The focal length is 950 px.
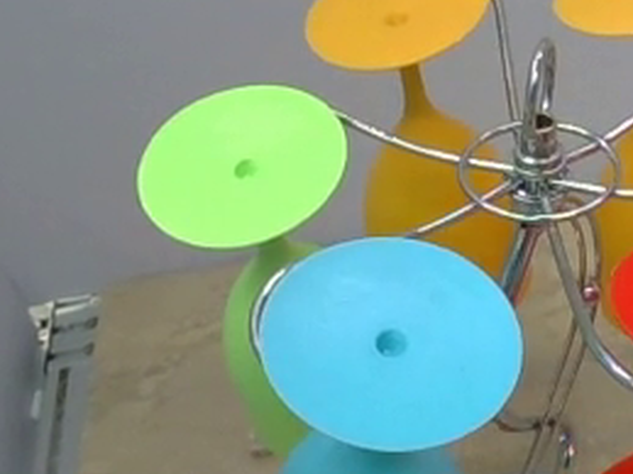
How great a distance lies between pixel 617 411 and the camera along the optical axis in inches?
25.02

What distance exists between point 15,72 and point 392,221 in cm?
36.8

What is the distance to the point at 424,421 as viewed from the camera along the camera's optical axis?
0.25m

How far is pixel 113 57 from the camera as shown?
695mm

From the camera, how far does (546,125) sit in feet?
1.08

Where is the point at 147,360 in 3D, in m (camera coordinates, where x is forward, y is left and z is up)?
(0.750, 0.132, -0.098)

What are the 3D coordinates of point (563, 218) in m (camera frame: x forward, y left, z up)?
(0.317, -0.082, 0.006)

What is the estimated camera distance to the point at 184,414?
2.308 feet

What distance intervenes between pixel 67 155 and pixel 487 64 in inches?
12.70

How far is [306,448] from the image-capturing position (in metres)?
0.34

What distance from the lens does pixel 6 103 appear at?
28.02 inches

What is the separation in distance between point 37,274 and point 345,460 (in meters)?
0.55

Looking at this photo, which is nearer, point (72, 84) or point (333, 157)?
point (333, 157)

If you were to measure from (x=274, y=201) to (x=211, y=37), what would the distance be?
38.5cm

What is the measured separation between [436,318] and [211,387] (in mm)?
462

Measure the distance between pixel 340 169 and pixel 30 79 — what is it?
432mm

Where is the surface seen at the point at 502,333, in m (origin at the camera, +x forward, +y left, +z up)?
(0.273, -0.054, -0.028)

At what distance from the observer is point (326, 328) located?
276 millimetres

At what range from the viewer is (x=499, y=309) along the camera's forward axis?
0.28 m
